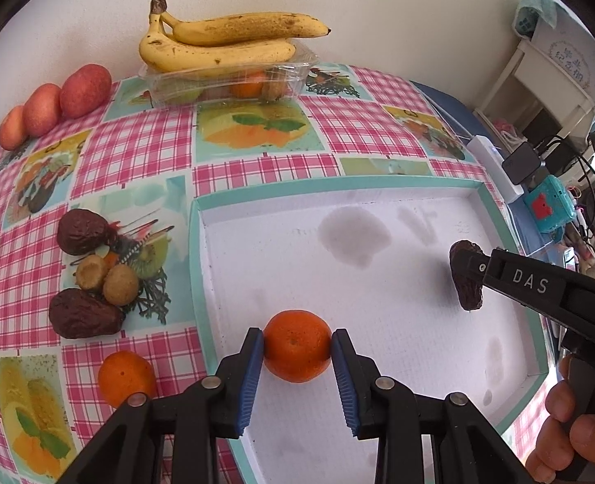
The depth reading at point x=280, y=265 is 16.7 centimeters.
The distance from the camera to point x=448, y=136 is 31.5 centimeters.
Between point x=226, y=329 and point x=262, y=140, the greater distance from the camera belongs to point x=262, y=140.
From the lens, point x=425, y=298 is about 17.6 centimeters away.
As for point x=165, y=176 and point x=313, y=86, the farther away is point x=313, y=86.
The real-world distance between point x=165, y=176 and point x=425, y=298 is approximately 23.1 centimeters.
